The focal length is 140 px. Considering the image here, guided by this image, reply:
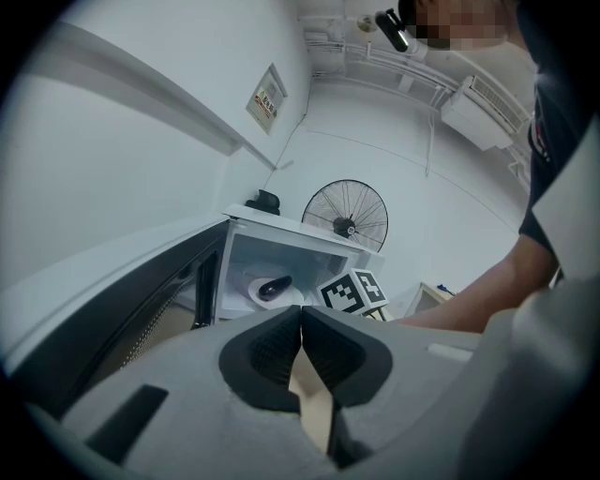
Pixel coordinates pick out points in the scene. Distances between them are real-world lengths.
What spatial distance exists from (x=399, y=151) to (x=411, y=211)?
30.47 inches

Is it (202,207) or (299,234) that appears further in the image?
(202,207)

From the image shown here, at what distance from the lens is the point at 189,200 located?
870mm

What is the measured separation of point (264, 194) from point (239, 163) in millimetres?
425

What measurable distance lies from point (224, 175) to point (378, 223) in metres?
1.335

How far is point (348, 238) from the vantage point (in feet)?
3.813

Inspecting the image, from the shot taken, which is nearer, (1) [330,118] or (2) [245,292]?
(2) [245,292]

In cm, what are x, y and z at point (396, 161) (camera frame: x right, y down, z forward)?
(118.6, -93.6, 142.3)

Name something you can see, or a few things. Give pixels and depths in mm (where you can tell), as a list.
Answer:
- glossy dark purple eggplant [275, 285]: 367 mm
- door [141, 300]
- round white plate [255, 296]: 350 mm

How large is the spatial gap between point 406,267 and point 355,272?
1815 millimetres

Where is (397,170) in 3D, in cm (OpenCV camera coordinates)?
(119.8, -82.4, 142.8)

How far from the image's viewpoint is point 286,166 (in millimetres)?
1686

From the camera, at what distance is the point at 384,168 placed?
4.798 ft

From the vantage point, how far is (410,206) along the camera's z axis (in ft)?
4.696

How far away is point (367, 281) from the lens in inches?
7.67

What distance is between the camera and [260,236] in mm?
263

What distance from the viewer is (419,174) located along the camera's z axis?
1.366 m

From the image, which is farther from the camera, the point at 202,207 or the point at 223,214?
the point at 202,207
